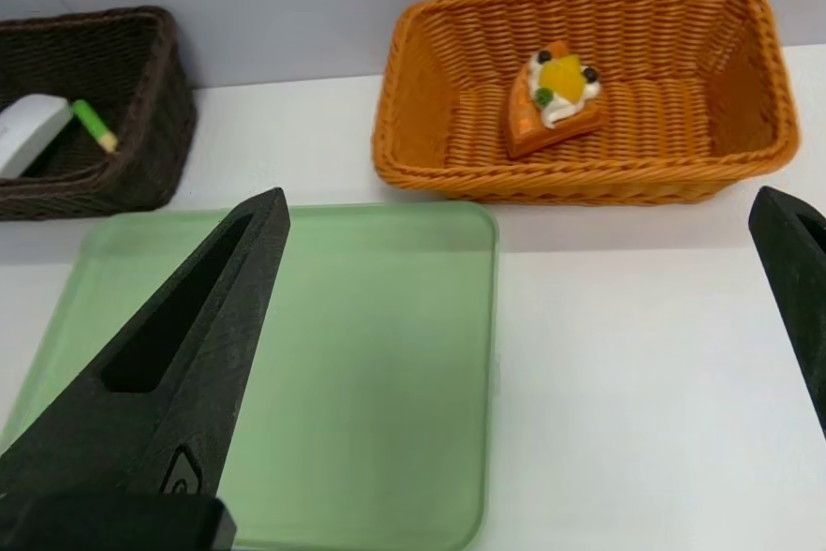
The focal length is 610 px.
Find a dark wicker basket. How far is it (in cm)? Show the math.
Pixel: (95, 57)
Edge pixels: (17, 20), (32, 218)
Apparent span = sqrt((32 - 17)^2 + (218 - 20)^2) = 199 px
True span ≈ 19.2 cm
Distance from the camera = focal length * true span / apparent span = 610 * 19.2 / 199 = 58.9 cm
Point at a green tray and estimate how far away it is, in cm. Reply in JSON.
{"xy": [353, 474], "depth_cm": 41.6}
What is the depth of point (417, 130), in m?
0.502
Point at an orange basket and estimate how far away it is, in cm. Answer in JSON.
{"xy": [673, 36], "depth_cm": 51.2}
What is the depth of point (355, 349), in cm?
46.3
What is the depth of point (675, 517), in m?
0.371
